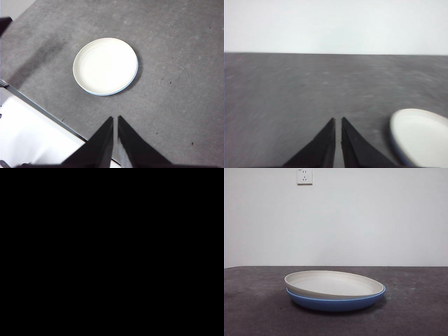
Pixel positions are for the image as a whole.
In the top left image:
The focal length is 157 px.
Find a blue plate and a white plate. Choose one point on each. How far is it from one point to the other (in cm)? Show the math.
Blue plate: at (131, 77), depth ≈ 46.3 cm
White plate: at (105, 65), depth ≈ 51.0 cm
Offset in the image plane ≈ 9.2 cm
Depth offset = 51.0 − 46.3 = 4.7 cm
Distance = √(offset in the image plane² + depth offset²) = √(9.2² + 4.7²) = 10.3 cm
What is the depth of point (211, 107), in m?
0.40
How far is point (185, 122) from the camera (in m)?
0.39
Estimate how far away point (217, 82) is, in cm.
42.4
